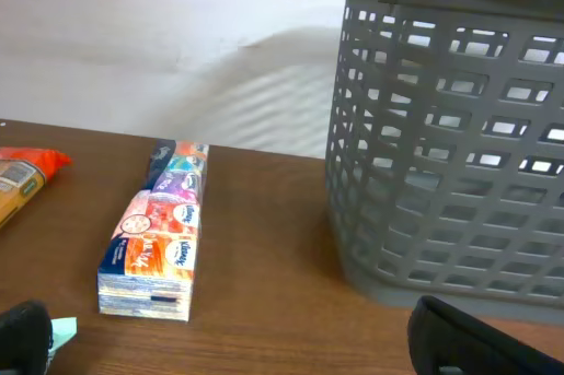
Input: how far ahead of the gripper tips is the green packet along its axis
(in mm) Use a full sentence.
Output: Looking down the gripper's axis, the fingertips are behind the green packet by 106 mm.
Input: What left-right shift would put the TCP in line with the green packet, in mm? Use a full sentence.
Output: The arm's lateral step to align the jaws with the green packet is 118 mm left.
